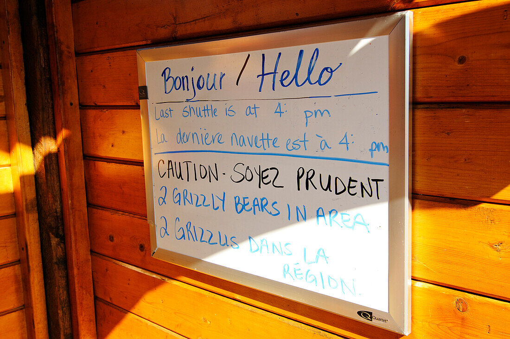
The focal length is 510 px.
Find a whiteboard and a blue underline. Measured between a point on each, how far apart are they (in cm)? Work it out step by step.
Whiteboard: at (285, 163), depth ≈ 91.2 cm
Blue underline: at (286, 155), depth ≈ 90.8 cm
Offset in the image plane ≈ 1.3 cm
Depth offset = 91.2 - 90.8 = 0.4 cm
Straight-line distance = √(offset in the image plane² + depth offset²) = √(1.3² + 0.4²) = 1.4 cm
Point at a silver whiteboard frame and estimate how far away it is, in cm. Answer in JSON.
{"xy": [397, 159], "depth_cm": 79.8}
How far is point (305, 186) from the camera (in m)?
0.896
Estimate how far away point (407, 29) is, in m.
0.773
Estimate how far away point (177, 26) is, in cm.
105.4
